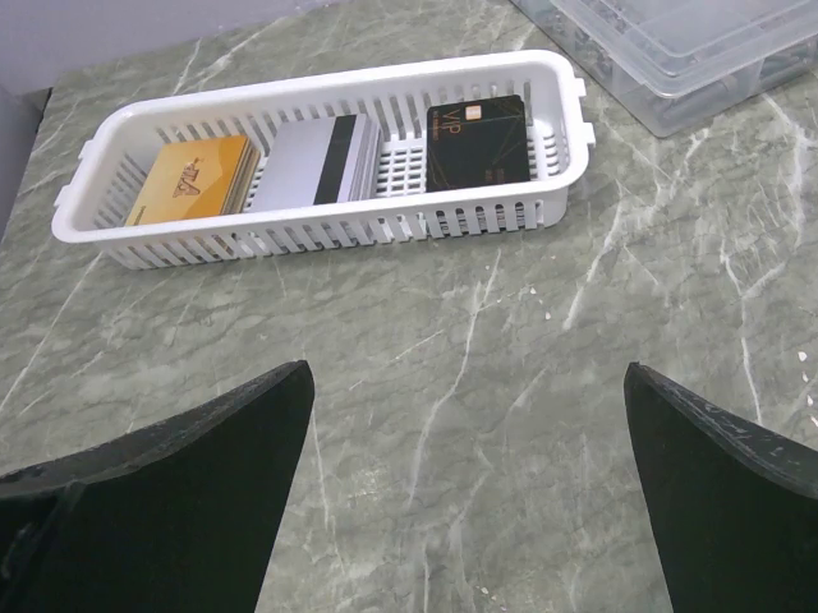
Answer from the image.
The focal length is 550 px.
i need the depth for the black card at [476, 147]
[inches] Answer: Close to 12 in.
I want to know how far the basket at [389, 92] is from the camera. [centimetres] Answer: Approximately 31 cm.
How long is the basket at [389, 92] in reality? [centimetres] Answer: I'd guess 28 cm.
